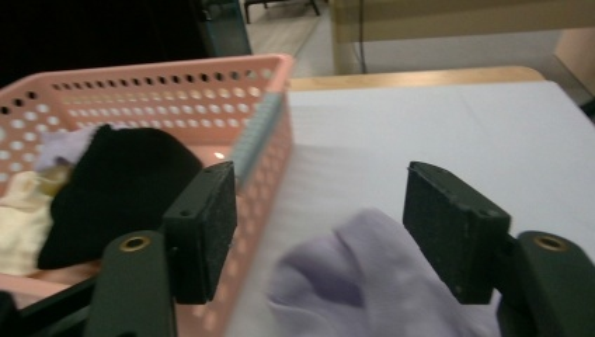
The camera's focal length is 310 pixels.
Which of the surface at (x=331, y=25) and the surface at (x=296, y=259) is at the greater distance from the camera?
The surface at (x=331, y=25)

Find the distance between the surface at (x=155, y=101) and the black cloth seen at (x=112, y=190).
~11.6 cm

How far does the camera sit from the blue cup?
Blue cup not visible

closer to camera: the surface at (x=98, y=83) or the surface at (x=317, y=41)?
The surface at (x=98, y=83)

